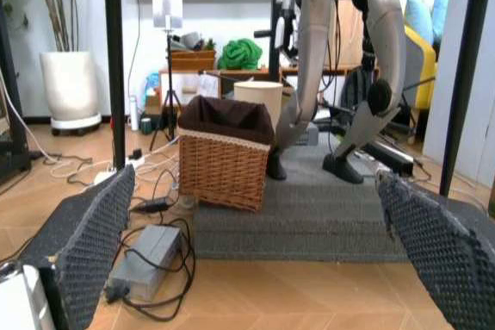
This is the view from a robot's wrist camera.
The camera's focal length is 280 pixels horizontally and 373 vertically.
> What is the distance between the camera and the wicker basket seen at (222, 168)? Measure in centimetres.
92.9
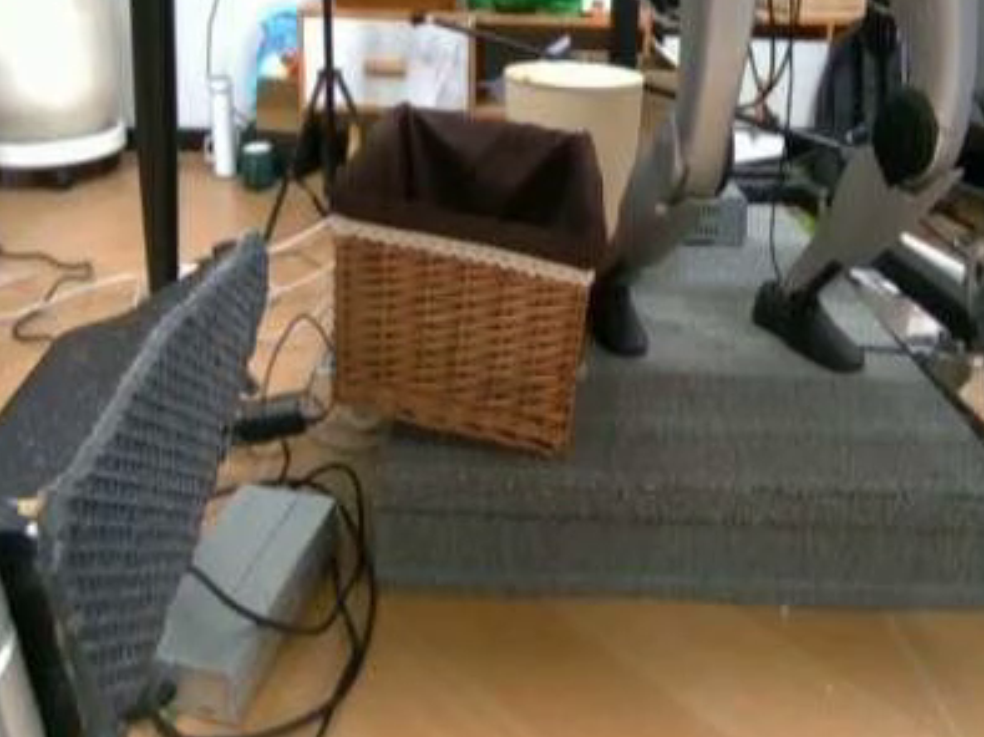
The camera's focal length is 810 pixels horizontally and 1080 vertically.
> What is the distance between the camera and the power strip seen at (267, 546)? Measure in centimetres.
92.3
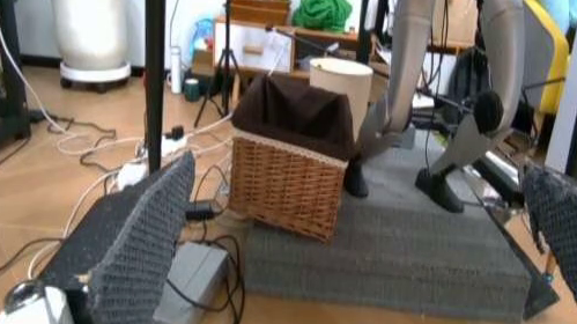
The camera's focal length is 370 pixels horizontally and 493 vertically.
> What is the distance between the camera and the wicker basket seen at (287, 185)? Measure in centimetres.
98.0
